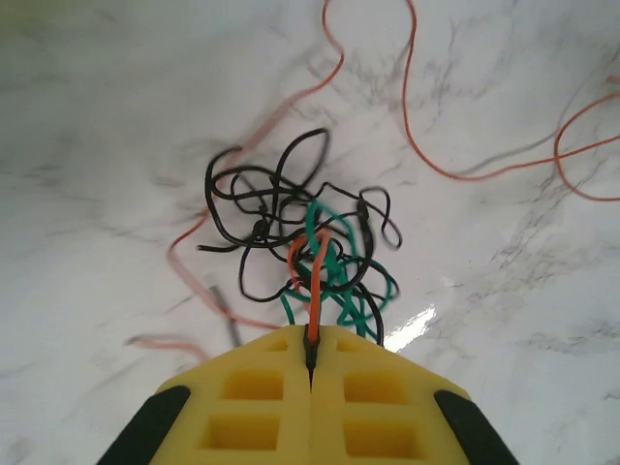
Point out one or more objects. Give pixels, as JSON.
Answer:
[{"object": "red cable", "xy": [315, 281]}]

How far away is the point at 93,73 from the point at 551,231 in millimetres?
282

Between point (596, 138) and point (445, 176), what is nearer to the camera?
point (445, 176)

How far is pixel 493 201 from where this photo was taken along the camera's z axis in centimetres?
23.4

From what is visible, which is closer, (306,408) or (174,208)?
(306,408)

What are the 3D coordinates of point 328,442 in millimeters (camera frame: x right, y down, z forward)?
(3, 30, 53)

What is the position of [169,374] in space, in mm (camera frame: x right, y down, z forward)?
(-73, 75, 198)

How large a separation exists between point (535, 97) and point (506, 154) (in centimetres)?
4.2

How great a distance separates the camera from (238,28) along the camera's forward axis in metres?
0.198

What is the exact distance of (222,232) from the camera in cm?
19.7

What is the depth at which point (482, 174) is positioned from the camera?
232 millimetres

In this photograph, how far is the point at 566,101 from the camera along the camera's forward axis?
242 millimetres

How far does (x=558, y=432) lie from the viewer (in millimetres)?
251

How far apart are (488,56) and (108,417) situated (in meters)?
0.297

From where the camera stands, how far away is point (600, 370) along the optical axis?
256 millimetres

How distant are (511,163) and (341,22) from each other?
0.441 ft

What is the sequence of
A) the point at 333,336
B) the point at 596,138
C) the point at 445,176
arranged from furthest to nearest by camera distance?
the point at 596,138 → the point at 445,176 → the point at 333,336

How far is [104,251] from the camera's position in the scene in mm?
189
